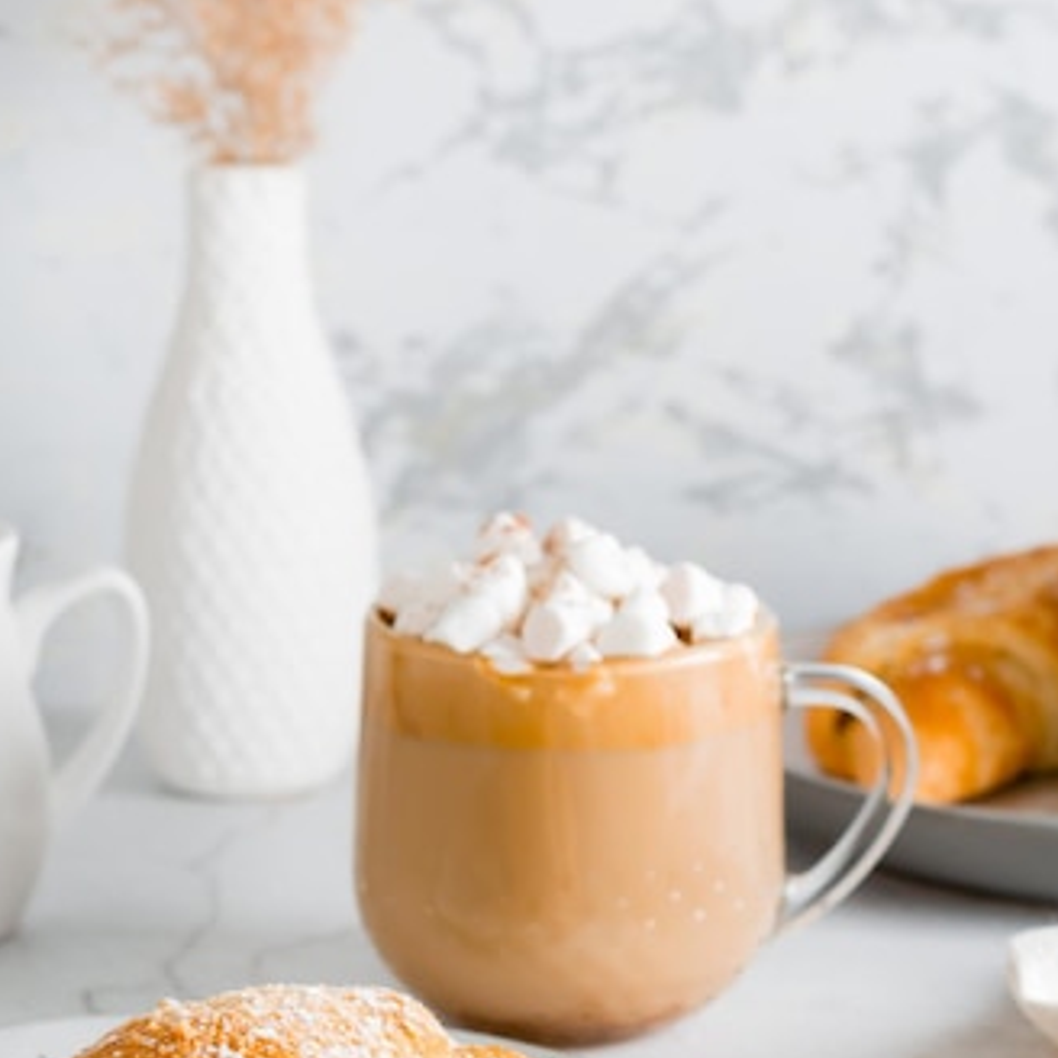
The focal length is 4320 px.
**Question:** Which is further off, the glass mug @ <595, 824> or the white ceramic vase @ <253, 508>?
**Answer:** the white ceramic vase

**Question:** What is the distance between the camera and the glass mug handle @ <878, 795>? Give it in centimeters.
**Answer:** about 94.9 cm

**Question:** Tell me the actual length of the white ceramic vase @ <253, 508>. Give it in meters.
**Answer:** about 0.155 m

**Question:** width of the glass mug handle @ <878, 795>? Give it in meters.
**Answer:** about 0.034 m

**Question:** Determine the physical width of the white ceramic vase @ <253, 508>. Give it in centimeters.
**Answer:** about 5.9 cm

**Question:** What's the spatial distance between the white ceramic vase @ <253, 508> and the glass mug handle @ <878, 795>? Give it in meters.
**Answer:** about 0.196 m

